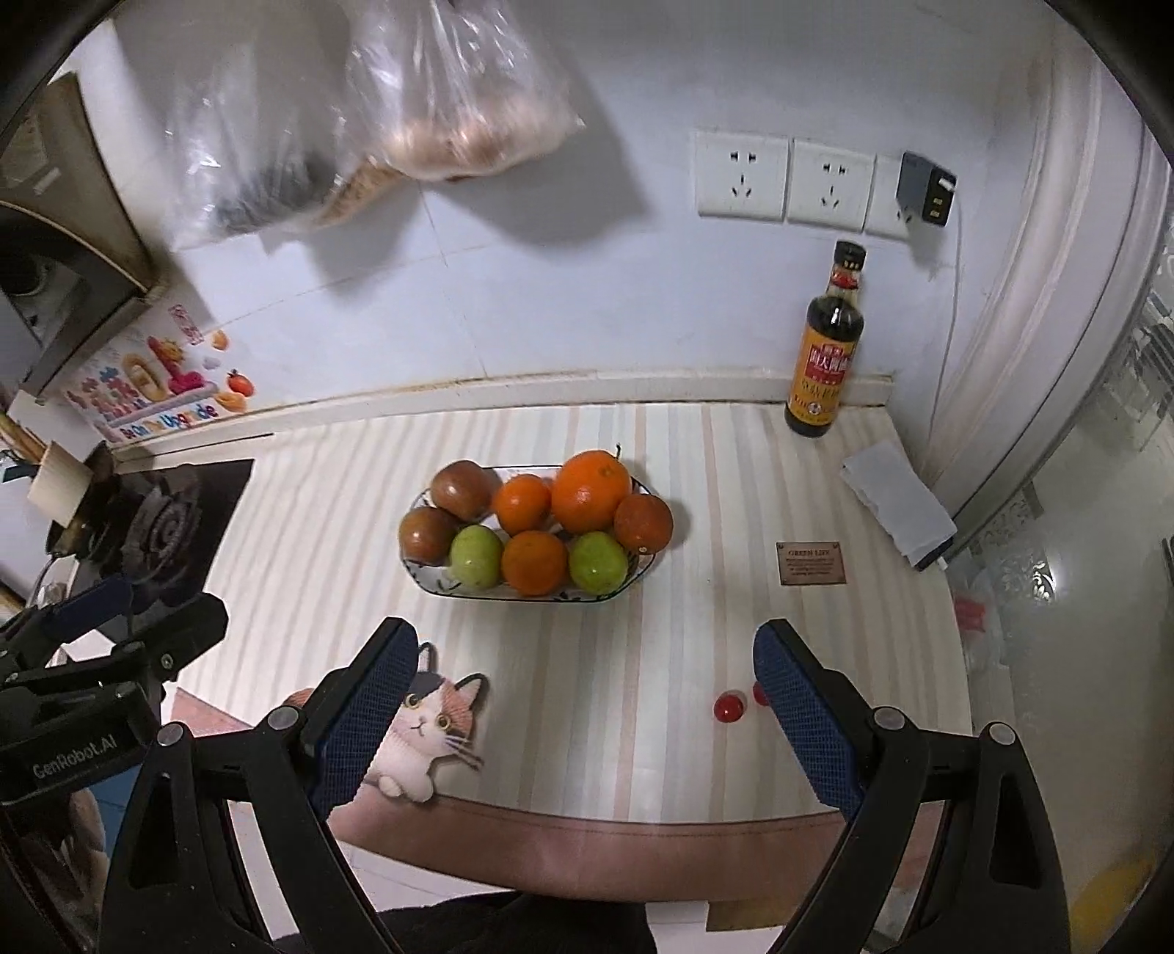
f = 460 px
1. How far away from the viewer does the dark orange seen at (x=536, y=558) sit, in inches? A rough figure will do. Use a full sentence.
Along the camera's viewing axis, the dark orange seen at (x=536, y=558) is 16 inches out.
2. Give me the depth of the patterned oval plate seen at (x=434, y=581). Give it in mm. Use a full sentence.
The range from the camera to the patterned oval plate seen at (x=434, y=581) is 442 millimetres.
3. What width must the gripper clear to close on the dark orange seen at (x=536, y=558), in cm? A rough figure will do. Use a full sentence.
The physical width of the dark orange seen at (x=536, y=558) comes out to 6 centimetres.
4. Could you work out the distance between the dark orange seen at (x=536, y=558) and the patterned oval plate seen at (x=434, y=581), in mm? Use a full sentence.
The Euclidean distance from the dark orange seen at (x=536, y=558) to the patterned oval plate seen at (x=434, y=581) measures 123 millimetres.
